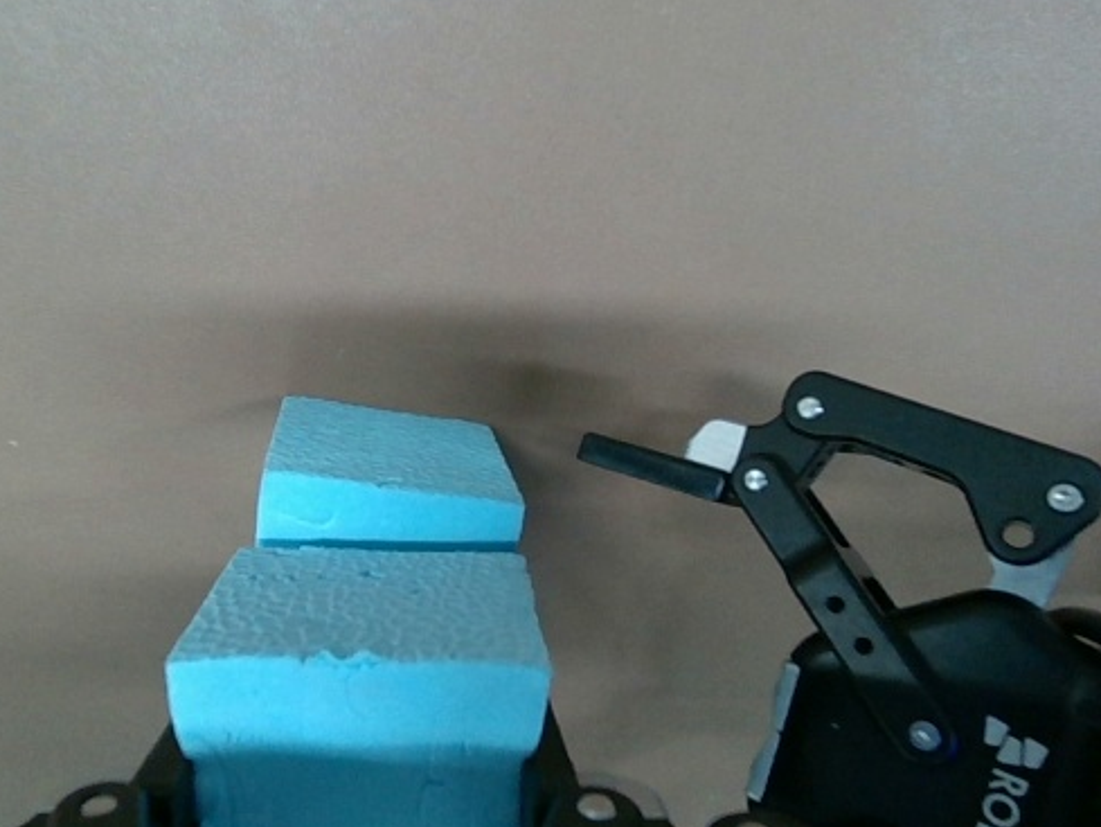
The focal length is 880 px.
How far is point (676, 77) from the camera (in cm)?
23.0
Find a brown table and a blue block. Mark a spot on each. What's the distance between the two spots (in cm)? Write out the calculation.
Brown table: at (372, 98), depth ≈ 22.5 cm
Blue block: at (363, 719), depth ≈ 12.5 cm
Gap across the image ≈ 12.4 cm
Depth gap = 22.5 - 12.5 = 10.0 cm
Straight-line distance = √(gap across the image² + depth gap²) = √(12.4² + 10.0²) = 15.9 cm
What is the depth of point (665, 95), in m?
0.231
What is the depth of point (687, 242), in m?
0.243
